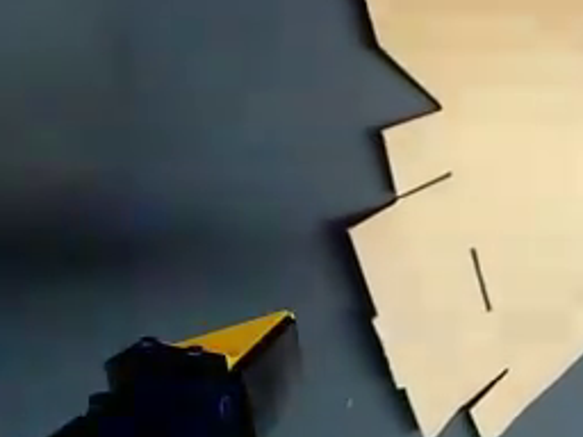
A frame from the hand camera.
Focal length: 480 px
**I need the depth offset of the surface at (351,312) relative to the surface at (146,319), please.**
~1.5 in

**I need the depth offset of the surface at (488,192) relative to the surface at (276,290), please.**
~1.8 in

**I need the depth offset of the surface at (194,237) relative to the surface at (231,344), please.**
~4.5 in

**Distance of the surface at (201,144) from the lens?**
~8.4 in

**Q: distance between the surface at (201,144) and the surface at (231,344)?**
~5.1 in

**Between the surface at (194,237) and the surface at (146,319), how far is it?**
~1.7 in

